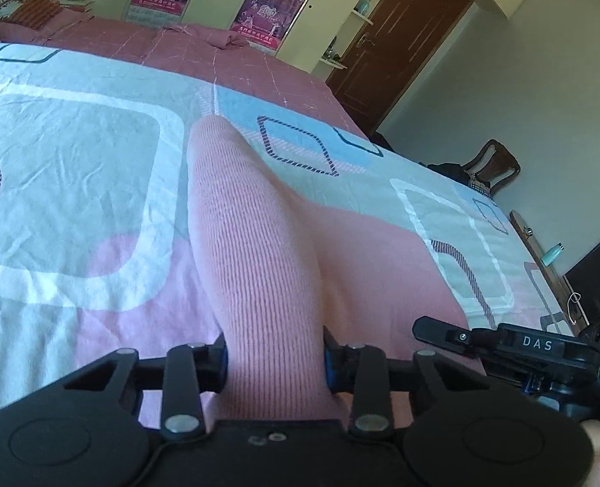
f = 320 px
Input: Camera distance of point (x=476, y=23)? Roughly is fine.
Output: 232 cm
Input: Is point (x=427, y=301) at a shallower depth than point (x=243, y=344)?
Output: no
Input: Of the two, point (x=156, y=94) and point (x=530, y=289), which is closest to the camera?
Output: point (x=156, y=94)
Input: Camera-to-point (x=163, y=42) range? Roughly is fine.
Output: 112 cm
